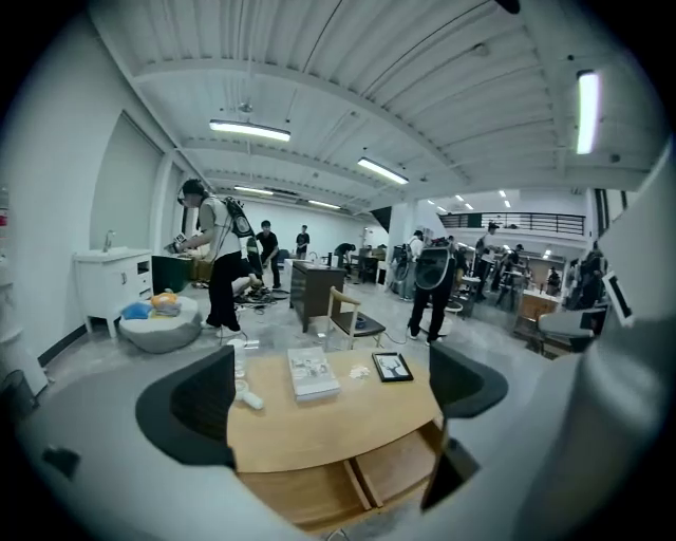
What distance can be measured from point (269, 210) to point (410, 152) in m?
4.216

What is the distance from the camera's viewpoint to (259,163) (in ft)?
10.429

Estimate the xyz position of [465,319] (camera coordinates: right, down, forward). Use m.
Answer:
(2.509, 0.968, 2.568)

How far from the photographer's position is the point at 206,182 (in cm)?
363.3

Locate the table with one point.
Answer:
[327, 423]

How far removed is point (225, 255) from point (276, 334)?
3.229 ft

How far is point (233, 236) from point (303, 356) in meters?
1.230

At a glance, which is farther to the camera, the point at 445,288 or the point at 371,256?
the point at 371,256

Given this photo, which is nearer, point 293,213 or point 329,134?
point 329,134

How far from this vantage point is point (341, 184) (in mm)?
4313

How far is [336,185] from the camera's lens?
14.539 ft

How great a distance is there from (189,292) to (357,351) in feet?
10.304

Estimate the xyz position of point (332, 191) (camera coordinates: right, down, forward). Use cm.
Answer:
(-16.2, -262.7, 502.4)

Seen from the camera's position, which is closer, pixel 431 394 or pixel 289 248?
pixel 431 394

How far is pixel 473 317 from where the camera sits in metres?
2.679

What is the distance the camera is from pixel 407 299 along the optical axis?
3.647 meters

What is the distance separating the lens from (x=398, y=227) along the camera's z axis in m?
4.684

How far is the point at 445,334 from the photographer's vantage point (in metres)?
1.874
